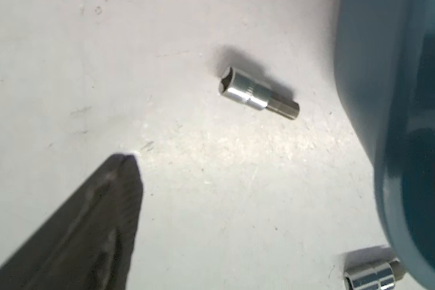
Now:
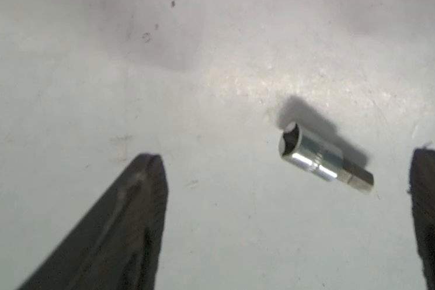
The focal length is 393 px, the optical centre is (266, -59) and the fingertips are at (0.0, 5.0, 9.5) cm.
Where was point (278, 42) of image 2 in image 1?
[207, 0]
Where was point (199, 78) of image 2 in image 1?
[146, 41]
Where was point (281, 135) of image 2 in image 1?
[220, 81]
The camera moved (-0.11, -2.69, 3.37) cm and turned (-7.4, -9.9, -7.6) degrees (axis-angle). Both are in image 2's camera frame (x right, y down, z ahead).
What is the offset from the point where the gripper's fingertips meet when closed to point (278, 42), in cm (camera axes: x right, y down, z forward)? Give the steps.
Match in image 1: (207, 0)
Lens distortion: small
Corrected for the turn = (207, 0) rotated by (7.4, 9.9, 7.6) degrees = (272, -55)
Disparity in y = -55 - 42 = -97 px
Pixels from centre = -55 - (-59) = 4 px
Depth = (focal length · move down - pixels from centre · move ahead) / disparity = (393 · (-2.69) - 4 · 3.37) / (-97) = (-1057.17 - 13.48) / (-97) = -1070.65 / (-97) = 11.0 cm
Right of the camera ≈ 0.3 cm
Down from the camera ≈ 2.6 cm
Offset = (right, down, depth) - fingertips = (0.3, 2.6, 11.0) - (0.0, 5.0, 9.5) = (0.3, -2.4, 1.5) cm
If I closed now, would that point be between the fingertips? no
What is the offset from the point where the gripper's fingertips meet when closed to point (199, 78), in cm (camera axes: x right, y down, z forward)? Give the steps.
Match in image 1: (146, 41)
Lens distortion: small
Corrected for the turn = (146, 41) rotated by (7.4, 9.9, 7.6) degrees = (211, -26)
Disparity in y = -26 - 78 = -104 px
Pixels from centre = -26 - (-59) = 33 px
Depth = (focal length · move down - pixels from centre · move ahead) / disparity = (393 · (-2.69) - 33 · 3.37) / (-104) = (-1057.17 - 111.21) / (-104) = -1168.38 / (-104) = 11.2 cm
Right of the camera ≈ -1.9 cm
Down from the camera ≈ 3.7 cm
Offset = (right, down, depth) - fingertips = (-1.9, 3.7, 11.2) - (0.0, 5.0, 9.5) = (-1.9, -1.3, 1.7) cm
If I closed now, would that point be between the fingertips? no
